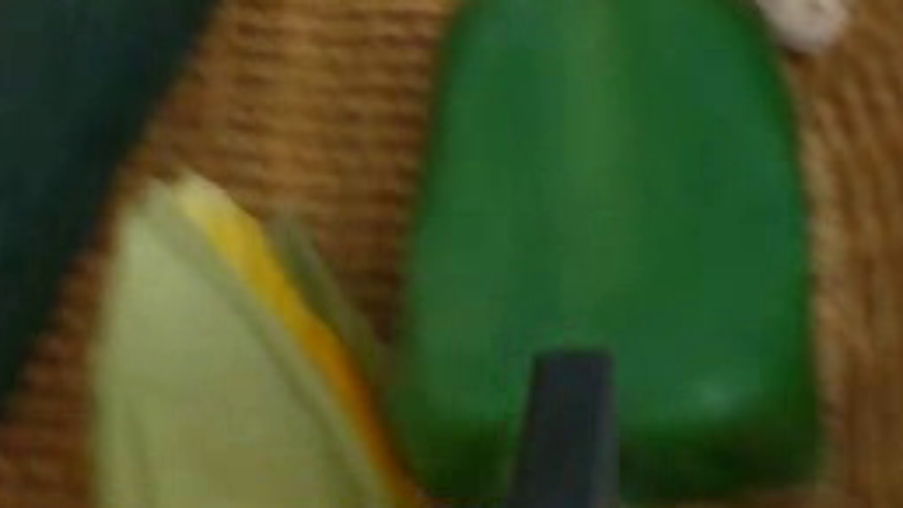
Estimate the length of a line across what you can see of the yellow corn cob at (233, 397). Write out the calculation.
True span ≈ 4.0 cm
Endpoints: (92, 397), (372, 397)
Apparent span = 372 − 92 = 280 px
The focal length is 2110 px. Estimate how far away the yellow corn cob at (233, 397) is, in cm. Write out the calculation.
Distance from the camera = focal length × true span / apparent span = 2110 × 4.0 / 280 = 30.1 cm
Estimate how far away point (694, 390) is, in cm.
28.2
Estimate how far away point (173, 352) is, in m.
0.304
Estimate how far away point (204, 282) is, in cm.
30.9
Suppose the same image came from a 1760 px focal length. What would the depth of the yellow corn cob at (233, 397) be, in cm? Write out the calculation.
Distance from the camera = focal length × true span / apparent span = 1760 × 4.0 / 280 = 25.1 cm
